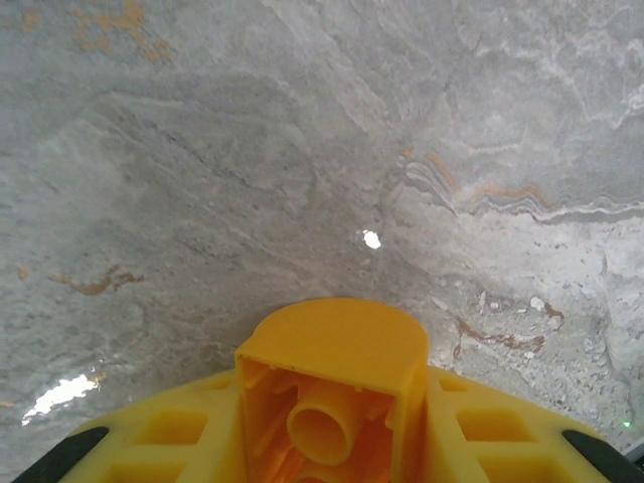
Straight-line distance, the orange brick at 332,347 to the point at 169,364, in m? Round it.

Around 0.04 m.

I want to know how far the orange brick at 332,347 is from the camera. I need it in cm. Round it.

Around 7 cm.

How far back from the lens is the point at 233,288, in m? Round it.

Around 0.09 m.

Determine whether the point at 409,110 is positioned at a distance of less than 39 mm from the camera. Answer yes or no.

No.

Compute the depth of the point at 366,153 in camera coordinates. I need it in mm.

Around 87 mm.

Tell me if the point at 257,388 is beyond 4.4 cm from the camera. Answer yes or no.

Yes.

